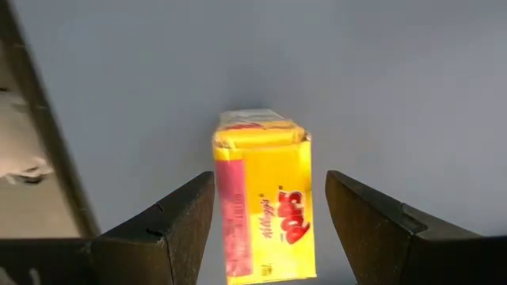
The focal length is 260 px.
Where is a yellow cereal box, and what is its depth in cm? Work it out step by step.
Pixel: (261, 142)
Opposite edges: (220, 199), (311, 190)
Apparent size = √((311 - 220)² + (199 - 190)²) = 91 px
Physical size ≈ 4.0 cm
Distance = focal length · physical size / apparent size = 260 · 4.0 / 91 = 11.4 cm
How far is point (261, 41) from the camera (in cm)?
21.8
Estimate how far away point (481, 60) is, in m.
0.23
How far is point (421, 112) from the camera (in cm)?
23.8
